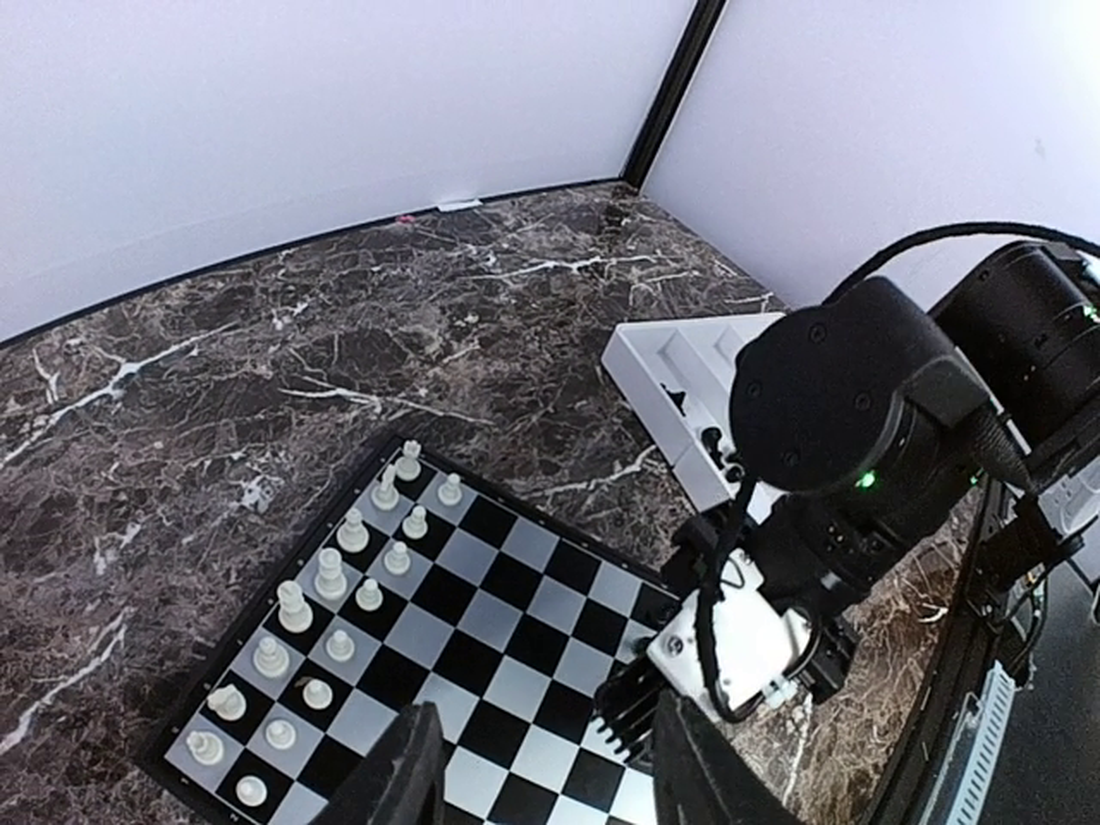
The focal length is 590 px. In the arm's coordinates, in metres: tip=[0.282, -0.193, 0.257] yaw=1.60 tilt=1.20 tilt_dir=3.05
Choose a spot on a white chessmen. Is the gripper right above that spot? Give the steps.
White chessmen: at (353, 537)
Going straight down, the gripper lands at: (410, 817)
Offset right in the picture ≈ -0.052 m
Offset up in the picture ≈ 0.157 m
Picture right, in the arm's axes = (cos(yaw), sin(yaw)) = (cos(1.60), sin(1.60)) = (-0.029, 1.000)
Picture up, in the arm's axes = (-sin(yaw), cos(yaw)) = (-1.000, -0.029)
Move = offset right * picture right + offset up * picture up = -0.052 * (-0.029, 1.000) + 0.157 * (-1.000, -0.029) = (-0.155, -0.057) m
Goal = tip + move = (0.282, -0.193) + (-0.155, -0.057) = (0.127, -0.250) m
Distance to move = sqrt((-0.155)^2 + (-0.057)^2) = 0.165 m
Lined up (within 0.02 m)? 0.165 >= 0.02, so no
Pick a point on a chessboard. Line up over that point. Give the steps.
Chessboard: at (506, 614)
Going straight down, the gripper lands at: (410, 817)
Offset right in the picture ≈ 0.046 m
Offset up in the picture ≈ 0.127 m
Picture right, in the arm's axes = (cos(yaw), sin(yaw)) = (cos(1.60), sin(1.60)) = (-0.029, 1.000)
Picture up, in the arm's axes = (-sin(yaw), cos(yaw)) = (-1.000, -0.029)
Move = offset right * picture right + offset up * picture up = 0.046 * (-0.029, 1.000) + 0.127 * (-1.000, -0.029) = (-0.128, 0.042) m
Goal = tip + move = (0.282, -0.193) + (-0.128, 0.042) = (0.154, -0.151) m
Distance to move = sqrt((-0.128)^2 + 0.042^2) = 0.135 m
Already lined up (within 0.02 m)? 0.135 >= 0.02, so no
